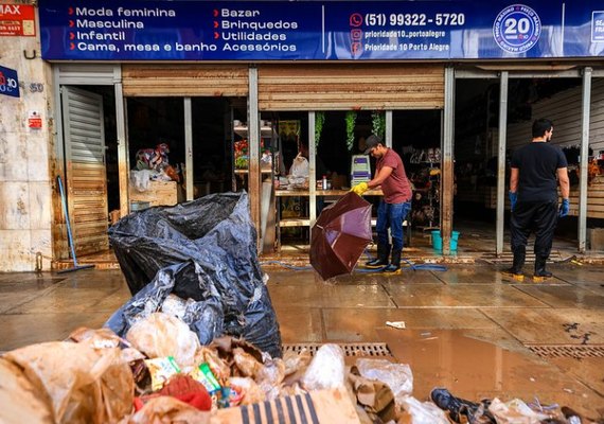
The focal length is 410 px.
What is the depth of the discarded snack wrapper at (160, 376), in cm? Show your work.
Edges: (149, 375), (180, 368)
True size ≈ 15.1 cm
Apparent size = sqrt((180 - 149)^2 + (375 - 368)^2) = 32 px
Distance = focal length * true size / apparent size = 410 * 15.1 / 32 = 193.5 cm
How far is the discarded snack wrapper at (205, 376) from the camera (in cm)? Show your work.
Edges: (196, 367), (220, 390)
True size ≈ 16.3 cm
Apparent size = sqrt((220 - 196)^2 + (390 - 367)^2) = 33 px
Distance = focal length * true size / apparent size = 410 * 16.3 / 33 = 202.5 cm
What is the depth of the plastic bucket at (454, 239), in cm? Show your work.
Edges: (455, 230), (452, 251)
True size ≈ 35.0 cm
Apparent size = sqrt((455 - 452)^2 + (251 - 230)^2) = 21 px
Distance = focal length * true size / apparent size = 410 * 35.0 / 21 = 683.3 cm
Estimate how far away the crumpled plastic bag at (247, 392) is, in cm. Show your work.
Edges: (229, 378), (265, 396)
True size ≈ 20.2 cm
Apparent size = sqrt((265 - 229)^2 + (396 - 378)^2) = 40 px
Distance = focal length * true size / apparent size = 410 * 20.2 / 40 = 207.1 cm
